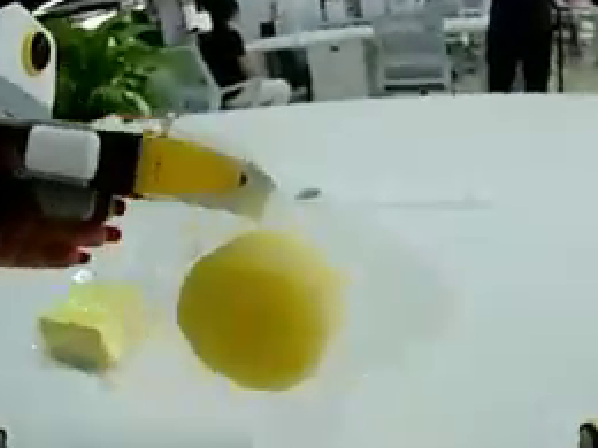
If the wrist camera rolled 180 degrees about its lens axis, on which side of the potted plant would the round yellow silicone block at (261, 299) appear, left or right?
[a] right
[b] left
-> b
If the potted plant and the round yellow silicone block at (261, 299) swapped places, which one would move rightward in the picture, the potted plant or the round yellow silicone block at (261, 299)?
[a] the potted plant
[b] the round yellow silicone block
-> a
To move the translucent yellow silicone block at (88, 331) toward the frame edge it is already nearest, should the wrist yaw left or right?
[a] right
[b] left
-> a
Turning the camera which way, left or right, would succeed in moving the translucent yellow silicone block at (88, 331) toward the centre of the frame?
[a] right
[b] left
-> b
